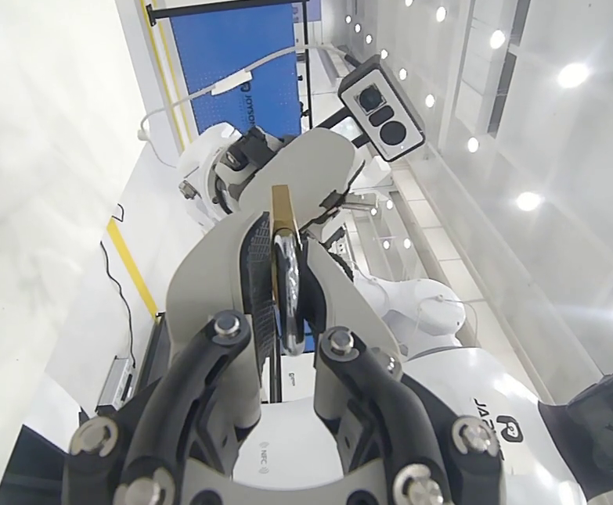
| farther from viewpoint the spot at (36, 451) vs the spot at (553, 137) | spot at (553, 137) |
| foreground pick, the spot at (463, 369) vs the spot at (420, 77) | spot at (463, 369) |
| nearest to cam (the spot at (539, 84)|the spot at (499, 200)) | spot at (539, 84) |
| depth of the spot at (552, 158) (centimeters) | 535 |
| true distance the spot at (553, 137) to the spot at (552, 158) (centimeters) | 29 |
